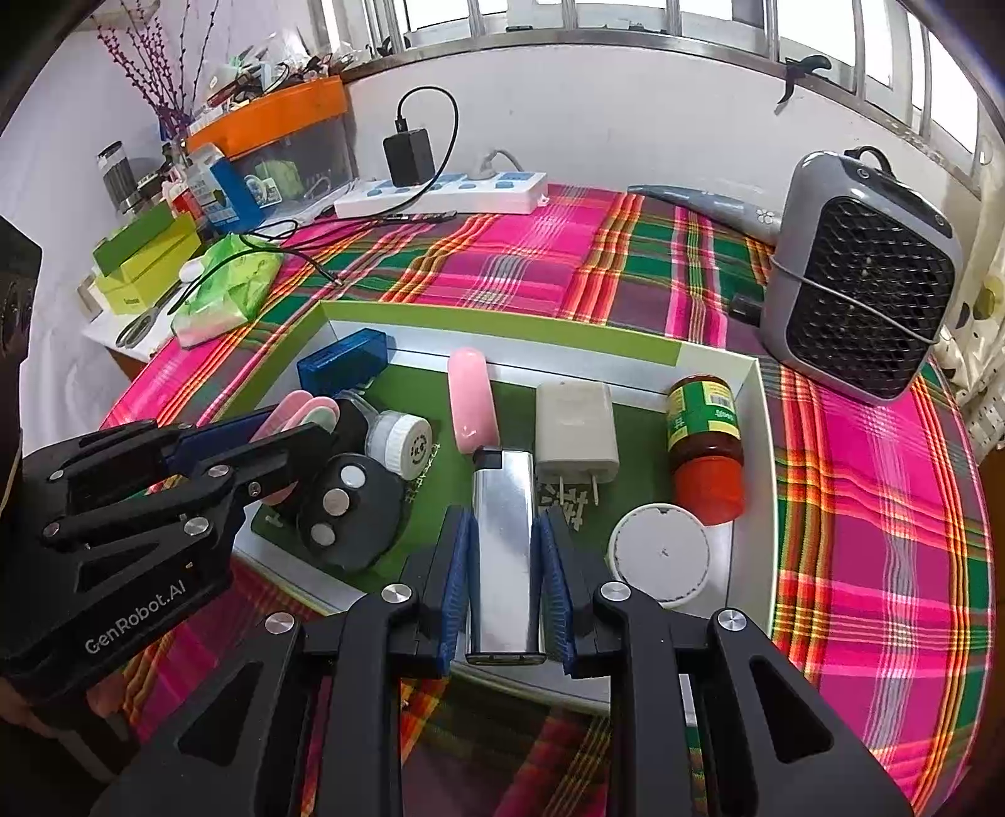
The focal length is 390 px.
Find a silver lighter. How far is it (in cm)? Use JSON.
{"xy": [504, 563], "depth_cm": 11.3}
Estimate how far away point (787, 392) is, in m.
0.17
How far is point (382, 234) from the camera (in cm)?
34.9
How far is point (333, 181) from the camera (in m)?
0.53
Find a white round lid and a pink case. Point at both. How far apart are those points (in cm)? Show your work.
White round lid: at (657, 551), depth: about 10.3 cm
Pink case: at (472, 410), depth: about 15.7 cm
Difference in the image plane: about 7.2 cm
Depth difference = 15.7 - 10.3 = 5.4 cm
Total distance = sqrt(difference in the image plane^2 + depth difference^2) = sqrt(7.2^2 + 5.4^2) = 9.0 cm
